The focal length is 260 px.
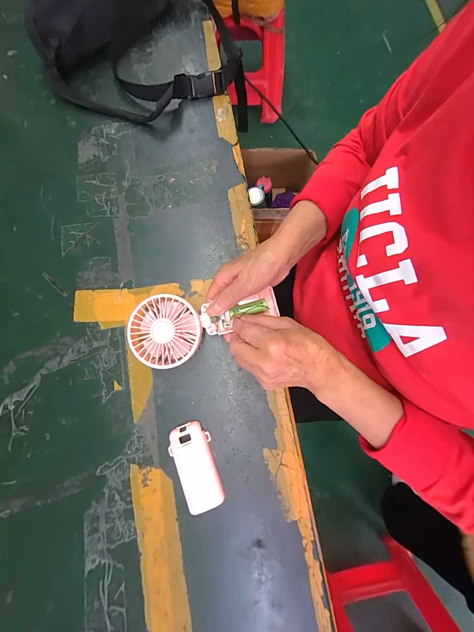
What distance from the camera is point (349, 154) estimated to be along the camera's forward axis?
30.9 centimetres

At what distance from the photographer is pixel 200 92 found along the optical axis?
1.248 ft

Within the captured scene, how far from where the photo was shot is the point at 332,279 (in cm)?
35.9

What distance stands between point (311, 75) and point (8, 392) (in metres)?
1.62

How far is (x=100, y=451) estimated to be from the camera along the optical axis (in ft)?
1.12

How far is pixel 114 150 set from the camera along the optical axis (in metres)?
0.38

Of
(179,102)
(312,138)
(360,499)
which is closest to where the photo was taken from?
(179,102)

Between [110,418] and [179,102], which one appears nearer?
[110,418]

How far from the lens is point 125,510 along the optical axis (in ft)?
1.10

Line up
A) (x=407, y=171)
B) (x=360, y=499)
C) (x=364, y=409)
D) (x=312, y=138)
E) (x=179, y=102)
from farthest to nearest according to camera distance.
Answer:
1. (x=312, y=138)
2. (x=360, y=499)
3. (x=179, y=102)
4. (x=364, y=409)
5. (x=407, y=171)

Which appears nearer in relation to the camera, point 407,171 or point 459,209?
point 459,209

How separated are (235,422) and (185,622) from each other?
0.690ft

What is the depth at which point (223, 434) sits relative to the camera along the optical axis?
345 mm

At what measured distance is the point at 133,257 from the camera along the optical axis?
14.33 inches

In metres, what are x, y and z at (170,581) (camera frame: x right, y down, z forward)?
(-0.077, 0.295, 0.327)

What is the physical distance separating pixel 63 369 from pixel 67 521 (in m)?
0.18

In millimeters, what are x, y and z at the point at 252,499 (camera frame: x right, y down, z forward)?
(17, 212, 333)

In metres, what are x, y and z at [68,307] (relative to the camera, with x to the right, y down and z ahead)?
(-0.238, -0.017, 0.357)

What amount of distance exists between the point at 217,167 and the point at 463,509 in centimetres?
47.4

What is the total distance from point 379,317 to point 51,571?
0.46 meters

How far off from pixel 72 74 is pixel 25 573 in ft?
2.25

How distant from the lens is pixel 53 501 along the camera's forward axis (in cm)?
33.4

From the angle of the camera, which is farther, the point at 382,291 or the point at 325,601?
the point at 325,601
